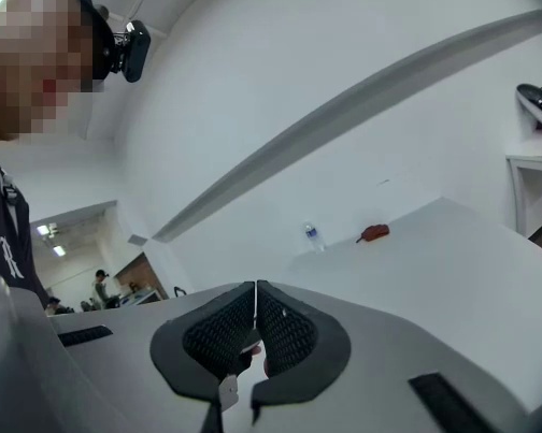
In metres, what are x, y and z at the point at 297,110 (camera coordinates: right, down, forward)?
(0.128, -0.467, 0.635)

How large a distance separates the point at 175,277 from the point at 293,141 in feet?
5.821

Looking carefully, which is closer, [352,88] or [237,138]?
[352,88]

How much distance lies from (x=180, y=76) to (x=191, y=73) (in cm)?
13.1

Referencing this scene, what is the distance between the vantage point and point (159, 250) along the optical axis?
60.48 inches

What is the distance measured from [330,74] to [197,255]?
1.648 metres

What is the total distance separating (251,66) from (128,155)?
1603mm

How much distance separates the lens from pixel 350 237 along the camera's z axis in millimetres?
878

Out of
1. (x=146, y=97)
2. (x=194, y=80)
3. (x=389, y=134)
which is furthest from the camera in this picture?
(x=146, y=97)

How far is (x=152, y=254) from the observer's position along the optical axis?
1.528 meters

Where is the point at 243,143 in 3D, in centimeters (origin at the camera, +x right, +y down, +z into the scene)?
(-13.7, -38.1, 78.4)

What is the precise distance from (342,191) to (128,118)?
2.086 meters

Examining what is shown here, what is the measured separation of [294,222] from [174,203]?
927 millimetres

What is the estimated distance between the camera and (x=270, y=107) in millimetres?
674

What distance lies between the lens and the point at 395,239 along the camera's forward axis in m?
0.637

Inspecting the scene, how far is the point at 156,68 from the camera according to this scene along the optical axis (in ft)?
2.715

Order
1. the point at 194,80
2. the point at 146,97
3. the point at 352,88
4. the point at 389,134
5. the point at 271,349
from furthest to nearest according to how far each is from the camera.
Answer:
the point at 146,97 > the point at 194,80 > the point at 389,134 > the point at 352,88 > the point at 271,349

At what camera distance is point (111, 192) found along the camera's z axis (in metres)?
1.286

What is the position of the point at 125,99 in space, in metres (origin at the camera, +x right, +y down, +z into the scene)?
(-1.518, -1.234, 1.051)

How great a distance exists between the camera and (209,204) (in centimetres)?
117.4

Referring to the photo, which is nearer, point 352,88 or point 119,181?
point 352,88

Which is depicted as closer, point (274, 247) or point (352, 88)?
point (352, 88)

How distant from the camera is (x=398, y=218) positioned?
2.439 ft
